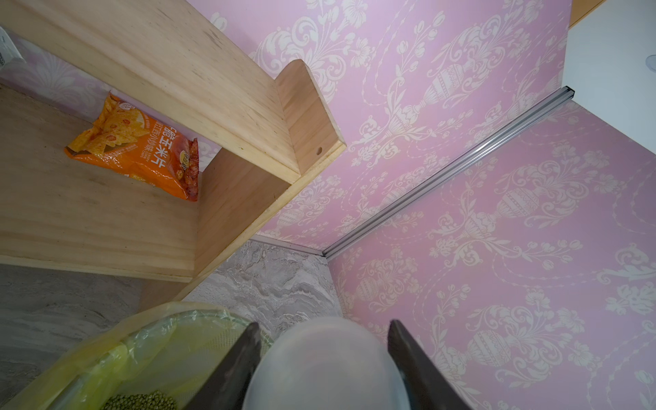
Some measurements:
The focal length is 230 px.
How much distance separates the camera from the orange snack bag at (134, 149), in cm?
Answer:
30.2 cm
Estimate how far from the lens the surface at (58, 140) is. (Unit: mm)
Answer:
282 mm
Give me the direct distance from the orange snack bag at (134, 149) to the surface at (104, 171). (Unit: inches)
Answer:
1.9 in
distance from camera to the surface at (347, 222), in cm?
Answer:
91.3 cm
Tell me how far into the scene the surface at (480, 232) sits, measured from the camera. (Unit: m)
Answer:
0.715 m
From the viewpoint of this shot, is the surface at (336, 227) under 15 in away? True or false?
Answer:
false
